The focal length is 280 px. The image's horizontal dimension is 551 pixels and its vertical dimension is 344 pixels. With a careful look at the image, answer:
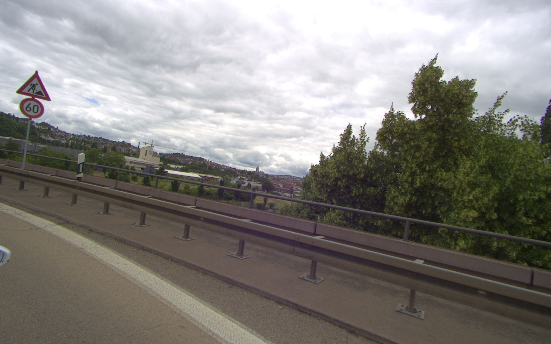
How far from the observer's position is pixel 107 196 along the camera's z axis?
623cm

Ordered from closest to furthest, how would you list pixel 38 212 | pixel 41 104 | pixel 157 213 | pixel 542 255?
1. pixel 157 213
2. pixel 542 255
3. pixel 38 212
4. pixel 41 104

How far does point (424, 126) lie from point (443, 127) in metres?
0.65

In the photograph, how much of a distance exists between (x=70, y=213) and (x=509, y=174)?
33.0ft

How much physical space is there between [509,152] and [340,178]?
14.6 ft

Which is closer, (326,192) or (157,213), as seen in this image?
(157,213)

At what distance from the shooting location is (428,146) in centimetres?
729

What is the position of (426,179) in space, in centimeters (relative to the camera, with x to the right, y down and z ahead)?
(376, 0, 712)

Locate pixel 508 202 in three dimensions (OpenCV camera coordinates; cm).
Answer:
(558, 52, 682)

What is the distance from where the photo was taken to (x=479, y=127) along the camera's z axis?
24.4 feet

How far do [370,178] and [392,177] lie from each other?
62cm

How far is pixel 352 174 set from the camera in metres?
7.95

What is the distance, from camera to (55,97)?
27.3 ft

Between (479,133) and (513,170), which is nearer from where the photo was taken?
(513,170)

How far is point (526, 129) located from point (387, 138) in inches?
131

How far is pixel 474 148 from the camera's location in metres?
7.67

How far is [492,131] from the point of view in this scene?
809 cm

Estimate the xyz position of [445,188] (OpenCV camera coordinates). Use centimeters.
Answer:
(422, 21, 708)

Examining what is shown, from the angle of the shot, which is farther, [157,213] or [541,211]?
[541,211]

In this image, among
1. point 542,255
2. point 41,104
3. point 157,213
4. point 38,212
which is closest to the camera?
point 157,213

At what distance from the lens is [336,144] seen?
8.24 meters

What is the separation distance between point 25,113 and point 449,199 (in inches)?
471

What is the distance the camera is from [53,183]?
7.25 m
